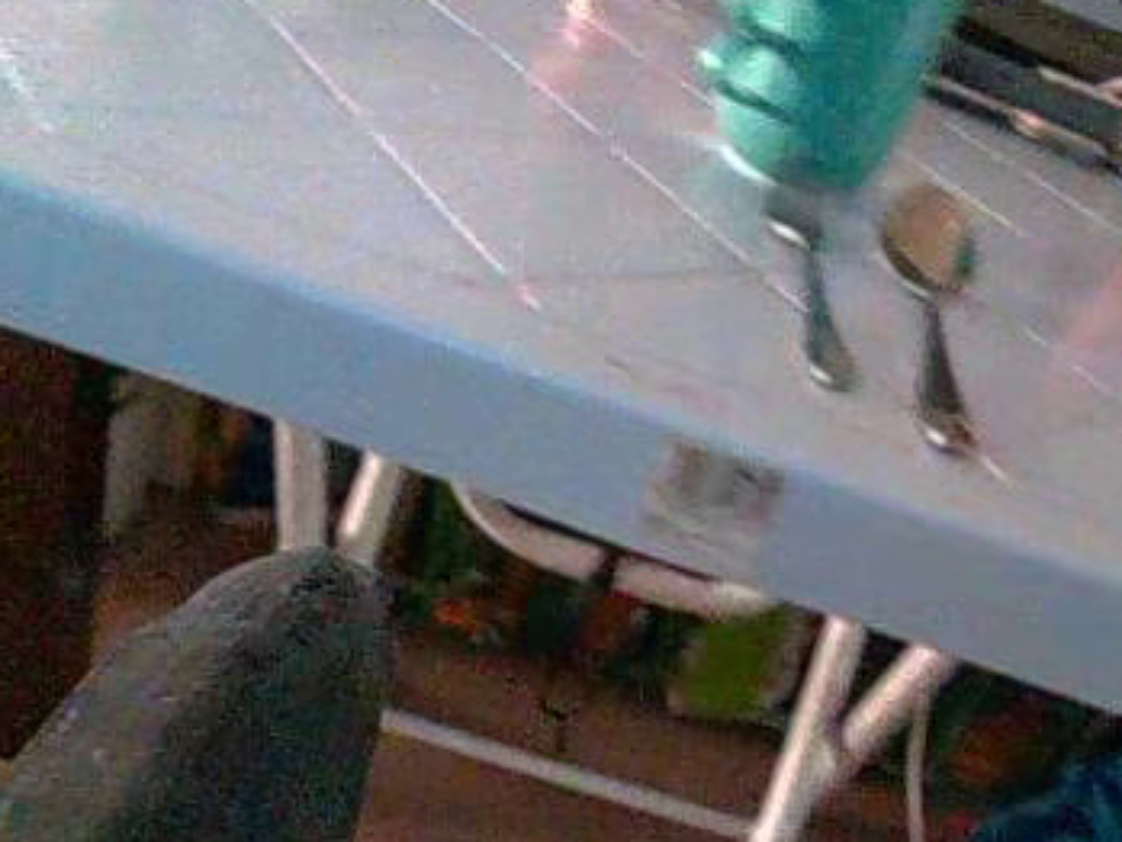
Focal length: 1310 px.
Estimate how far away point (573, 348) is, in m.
0.346
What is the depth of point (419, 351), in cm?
33.0
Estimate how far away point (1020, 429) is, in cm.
40.4
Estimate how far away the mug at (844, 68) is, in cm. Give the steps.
Real span ≈ 8.3 cm
Edge pixels: (724, 9), (911, 102)
Apparent span = √((911 − 724)² + (102 − 9)²) = 209 px
Distance = focal length × real span ÷ apparent span = 1310 × 8.3 ÷ 209 = 52.0 cm
